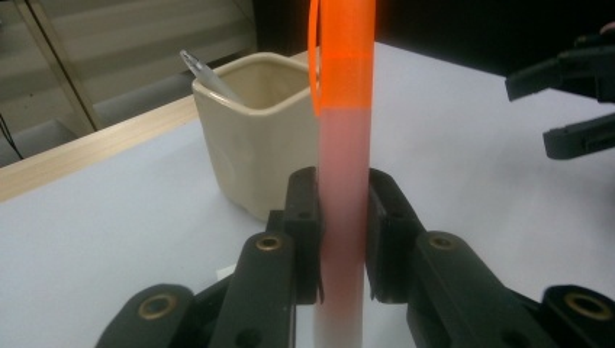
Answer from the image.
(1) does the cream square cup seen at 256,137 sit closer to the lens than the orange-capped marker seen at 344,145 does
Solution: No
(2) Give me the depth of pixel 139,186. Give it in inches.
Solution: 11.7 in from the camera.
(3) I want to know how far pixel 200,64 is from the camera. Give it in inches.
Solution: Approximately 8.4 in.
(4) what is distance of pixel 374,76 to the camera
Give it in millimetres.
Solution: 481 mm, roughly.
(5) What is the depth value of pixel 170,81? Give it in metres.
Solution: Roughly 1.967 m from the viewpoint.
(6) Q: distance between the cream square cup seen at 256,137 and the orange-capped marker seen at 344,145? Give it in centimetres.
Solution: That's roughly 12.4 cm.
